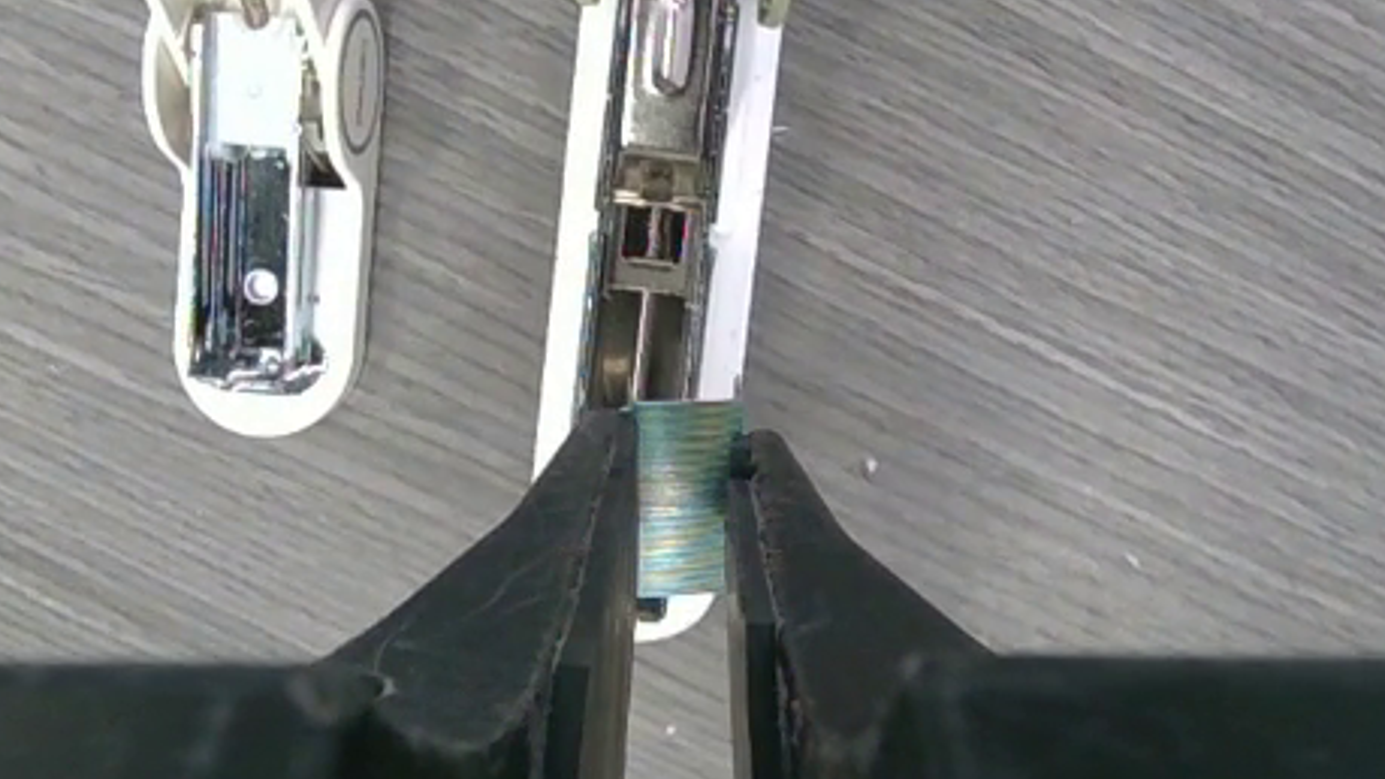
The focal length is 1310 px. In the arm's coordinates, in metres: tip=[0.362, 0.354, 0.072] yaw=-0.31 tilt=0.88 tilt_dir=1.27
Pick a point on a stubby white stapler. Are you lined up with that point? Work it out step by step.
Stubby white stapler: at (233, 34)
Where the gripper would land if it went straight down: (691, 416)
Offset right in the picture ≈ -0.063 m
Offset up in the picture ≈ 0.054 m
Picture right, in the arm's axes = (cos(yaw), sin(yaw)) = (cos(-0.31), sin(-0.31)) = (0.952, -0.305)
Picture up, in the arm's axes = (-sin(yaw), cos(yaw)) = (0.305, 0.952)
Move = offset right · picture right + offset up · picture up = -0.063 · (0.952, -0.305) + 0.054 · (0.305, 0.952) = (-0.044, 0.071) m
New position = tip + move = (0.362, 0.354) + (-0.044, 0.071) = (0.318, 0.425) m
Length of the move = √((-0.044)² + 0.071²) = 0.084 m
Lined up (within 0.02 m)? 0.084 ≥ 0.02, so no
